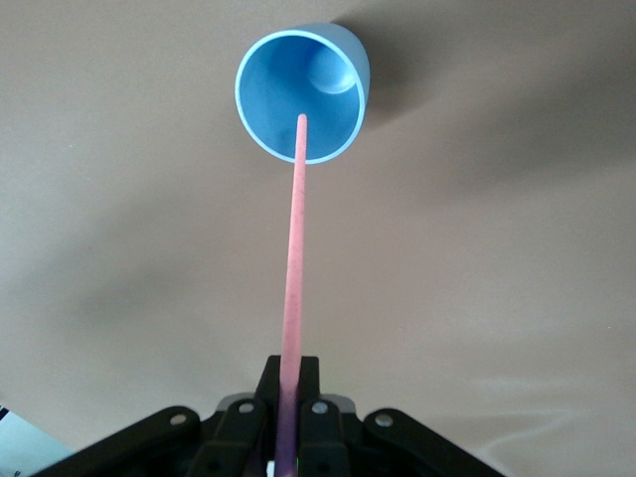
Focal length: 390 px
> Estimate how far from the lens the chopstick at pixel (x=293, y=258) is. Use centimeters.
18 centimeters from the camera.
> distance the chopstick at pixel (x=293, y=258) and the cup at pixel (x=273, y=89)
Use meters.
Just about 0.15 meters.
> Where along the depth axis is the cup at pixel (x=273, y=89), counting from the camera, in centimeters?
Its depth is about 28 centimeters.
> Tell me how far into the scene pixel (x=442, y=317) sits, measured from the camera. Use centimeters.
The depth is 44 centimeters.
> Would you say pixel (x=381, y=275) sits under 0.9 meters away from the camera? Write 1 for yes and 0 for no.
1
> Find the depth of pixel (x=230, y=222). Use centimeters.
43 centimeters from the camera.
